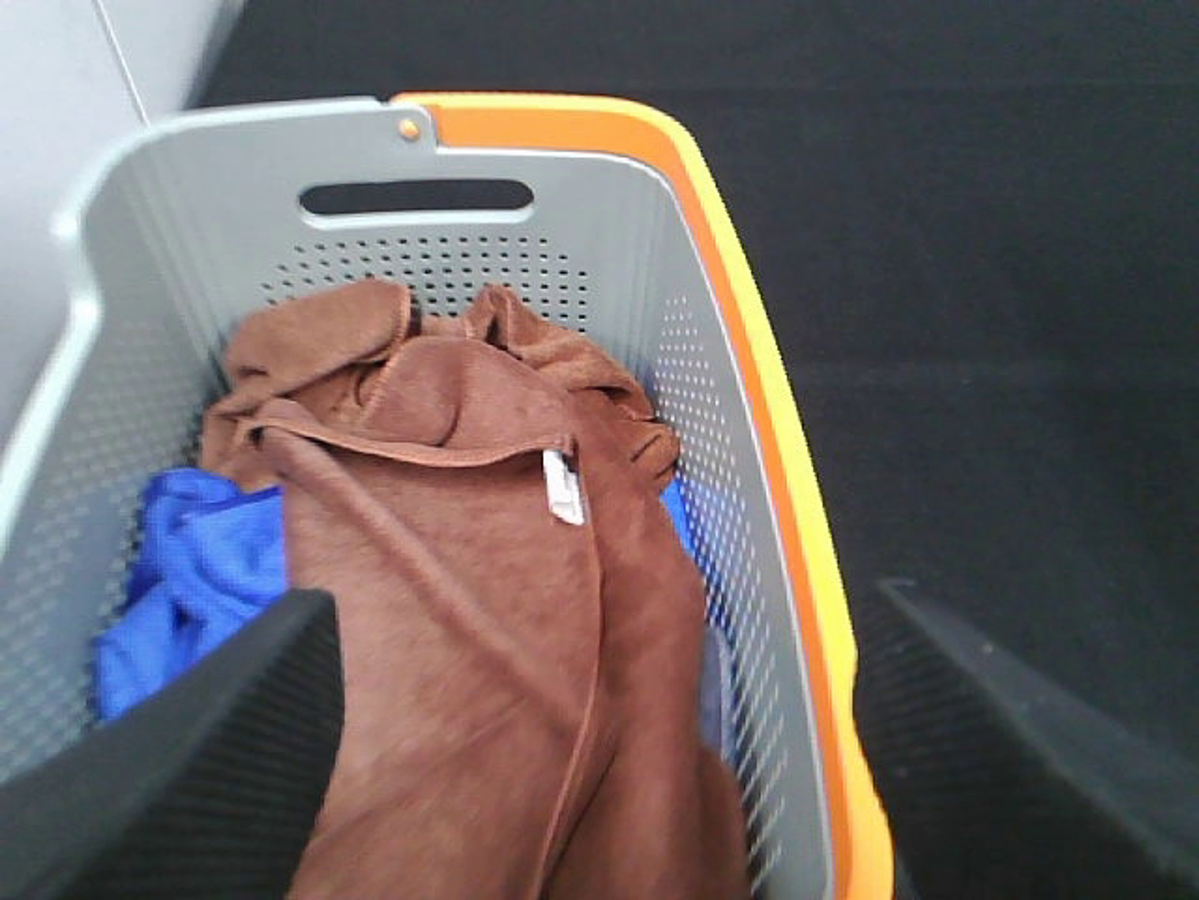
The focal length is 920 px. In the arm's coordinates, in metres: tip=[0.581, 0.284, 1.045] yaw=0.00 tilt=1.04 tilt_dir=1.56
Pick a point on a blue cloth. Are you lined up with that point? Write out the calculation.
Blue cloth: pixel (178, 563)
Where the gripper would land if lowered straight down: below the picture
Offset right in the picture ~ -0.162 m
Offset up in the picture ~ 0.143 m
Picture right, in the arm's axes = (cos(yaw), sin(yaw)) = (cos(0.00), sin(0.00)) = (1.000, 0.000)
Picture up, in the arm's axes = (-sin(yaw), cos(yaw)) = (0.000, 1.000)
Move = offset right * picture right + offset up * picture up = -0.162 * (1.000, 0.000) + 0.143 * (0.000, 1.000) = (-0.162, 0.143) m
Target = tip + move = (0.581, 0.284) + (-0.162, 0.143) = (0.419, 0.427) m
Distance to move = sqrt((-0.162)**2 + 0.143**2) = 0.216 m
Lined up (within 0.02 m)? 0.216 >= 0.02, so no
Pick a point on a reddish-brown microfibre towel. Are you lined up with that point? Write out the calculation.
Reddish-brown microfibre towel: pixel (467, 563)
Where the gripper would land if lowered straight down: below the picture
Offset right in the picture ~ -0.042 m
Offset up in the picture ~ 0.144 m
Picture right, in the arm's axes = (cos(yaw), sin(yaw)) = (cos(0.00), sin(0.00)) = (1.000, 0.000)
Picture up, in the arm's axes = (-sin(yaw), cos(yaw)) = (0.000, 1.000)
Move = offset right * picture right + offset up * picture up = -0.042 * (1.000, 0.000) + 0.144 * (0.000, 1.000) = (-0.042, 0.144) m
Target = tip + move = (0.581, 0.284) + (-0.042, 0.144) = (0.539, 0.428) m
Distance to move = sqrt((-0.042)**2 + 0.144**2) = 0.150 m
Lined up (within 0.02 m)? 0.150 >= 0.02, so no
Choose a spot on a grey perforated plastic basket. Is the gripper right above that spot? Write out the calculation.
Grey perforated plastic basket: pixel (748, 469)
Where the gripper would land if lowered straight down: below the picture
Offset right in the picture ~ 0.064 m
Offset up in the picture ~ 0.142 m
Picture right, in the arm's axes = (cos(yaw), sin(yaw)) = (cos(0.00), sin(0.00)) = (1.000, 0.000)
Picture up, in the arm's axes = (-sin(yaw), cos(yaw)) = (0.000, 1.000)
Move = offset right * picture right + offset up * picture up = 0.064 * (1.000, 0.000) + 0.142 * (0.000, 1.000) = (0.064, 0.142) m
Target = tip + move = (0.581, 0.284) + (0.064, 0.142) = (0.645, 0.426) m
Distance to move = sqrt(0.064**2 + 0.142**2) = 0.156 m
Lined up (within 0.02 m)? 0.156 >= 0.02, so no
